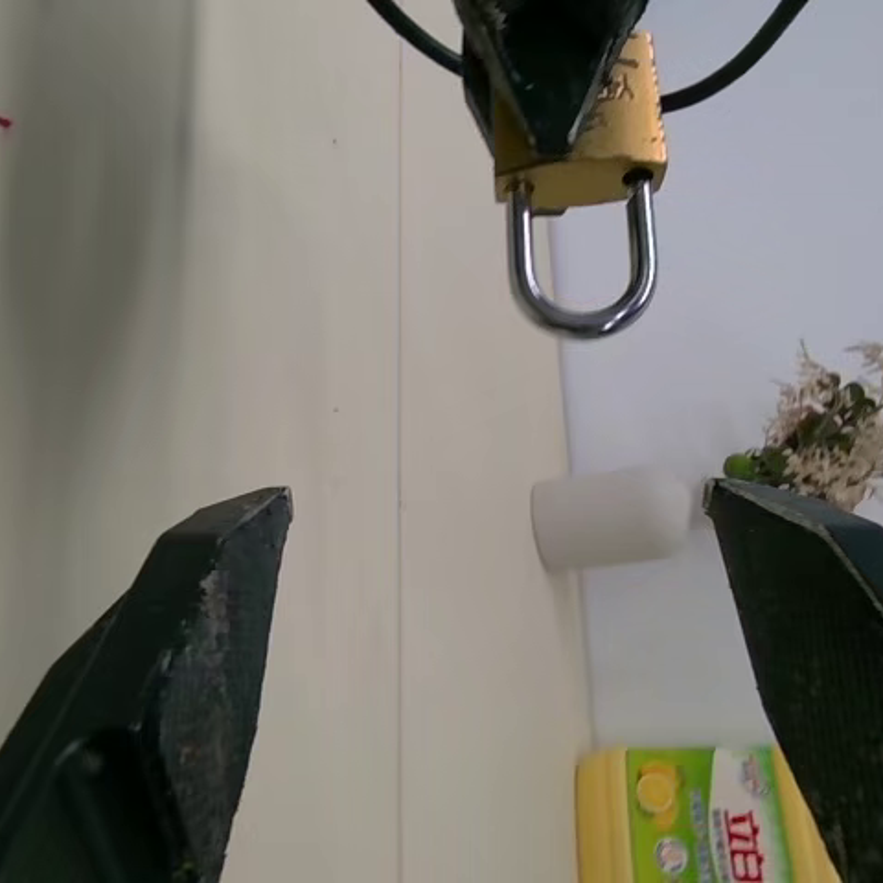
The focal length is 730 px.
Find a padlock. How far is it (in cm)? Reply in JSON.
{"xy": [617, 160], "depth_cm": 10.4}
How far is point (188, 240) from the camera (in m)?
0.235
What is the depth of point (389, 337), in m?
0.365
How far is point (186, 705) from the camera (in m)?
0.065
